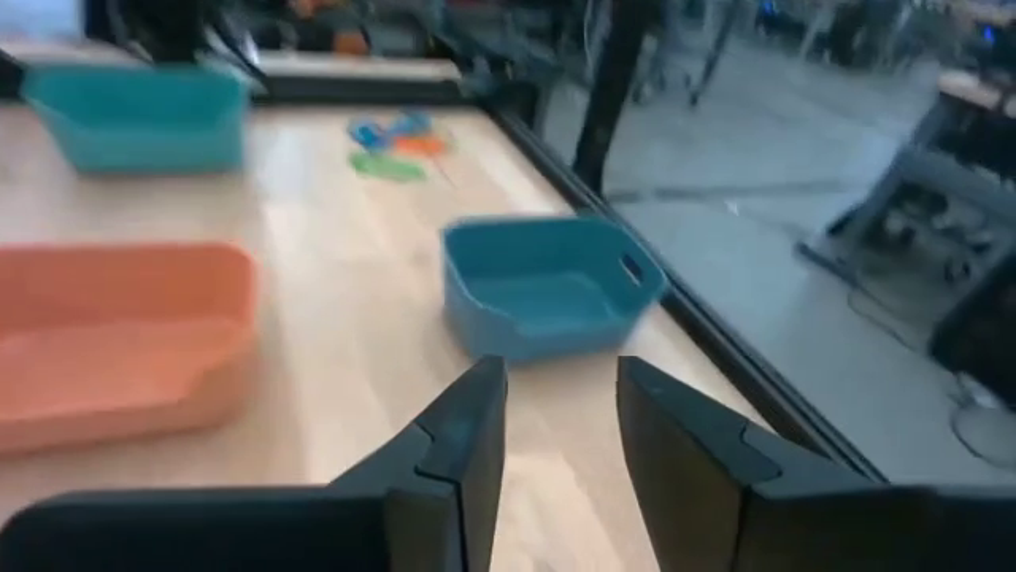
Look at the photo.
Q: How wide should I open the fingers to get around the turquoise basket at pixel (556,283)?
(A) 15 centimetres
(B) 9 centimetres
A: A
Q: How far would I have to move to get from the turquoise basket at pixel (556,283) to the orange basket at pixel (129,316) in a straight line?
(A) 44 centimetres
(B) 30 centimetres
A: B
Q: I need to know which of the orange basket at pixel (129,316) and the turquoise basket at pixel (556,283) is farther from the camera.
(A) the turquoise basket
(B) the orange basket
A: A
